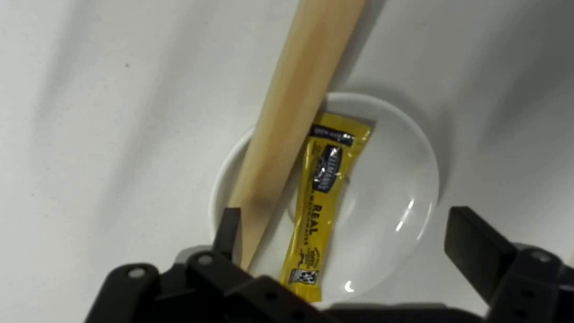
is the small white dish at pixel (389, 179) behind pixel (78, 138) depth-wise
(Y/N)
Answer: Y.
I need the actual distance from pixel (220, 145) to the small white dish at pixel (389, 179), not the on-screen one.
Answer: 3.7 inches.
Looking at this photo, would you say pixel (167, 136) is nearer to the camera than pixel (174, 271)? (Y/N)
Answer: N.
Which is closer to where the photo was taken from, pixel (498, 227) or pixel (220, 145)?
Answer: Pixel (220, 145).
